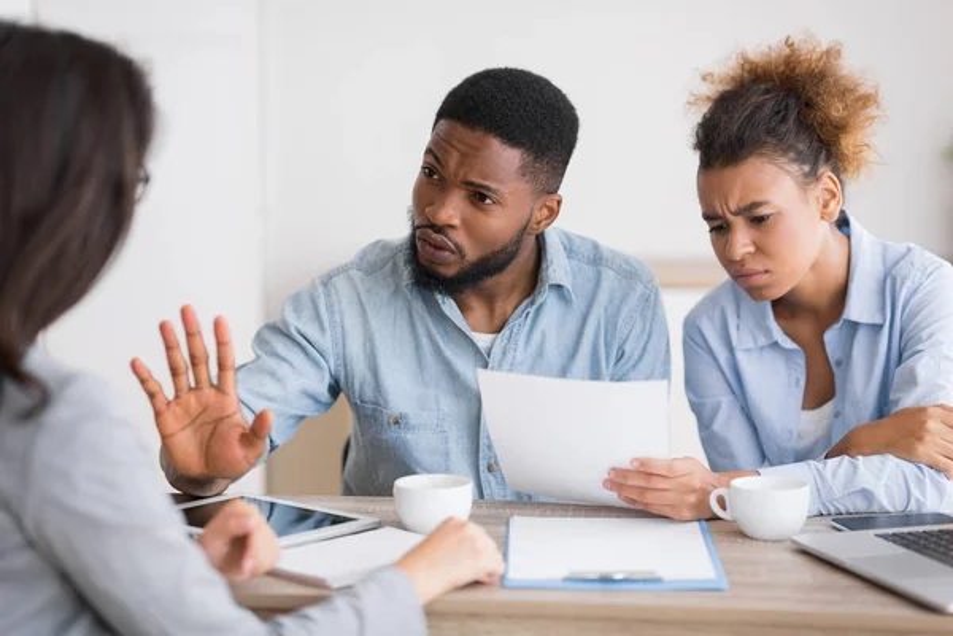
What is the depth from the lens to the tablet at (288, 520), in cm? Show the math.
Opposite edges: (171, 498), (380, 525)
Physical size across the view ≈ 28.0 cm
Apparent size = √((380 − 171)² + (525 − 498)²) = 211 px
Focal length ≈ 1100 px
Distance = focal length × physical size ÷ apparent size = 1100 × 28.0 ÷ 211 = 146.0 cm
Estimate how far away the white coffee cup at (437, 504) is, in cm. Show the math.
Opposite edges: (394, 504), (472, 504)
Physical size across the view ≈ 10.2 cm
Apparent size = 472 − 394 = 78 px
Distance = focal length × physical size ÷ apparent size = 1100 × 10.2 ÷ 78 = 143.8 cm
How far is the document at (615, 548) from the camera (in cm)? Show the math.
Opposite edges: (504, 551), (718, 555)
Physical size across the view ≈ 25.5 cm
Apparent size = √((718 − 504)² + (555 − 551)²) = 214 px
Distance = focal length × physical size ÷ apparent size = 1100 × 25.5 ÷ 214 = 131.1 cm
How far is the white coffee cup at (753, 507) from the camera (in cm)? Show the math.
Opposite edges: (708, 503), (809, 508)
Physical size across the view ≈ 12.6 cm
Apparent size = √((809 − 708)² + (508 − 503)²) = 101 px
Distance = focal length × physical size ÷ apparent size = 1100 × 12.6 ÷ 101 = 137.2 cm
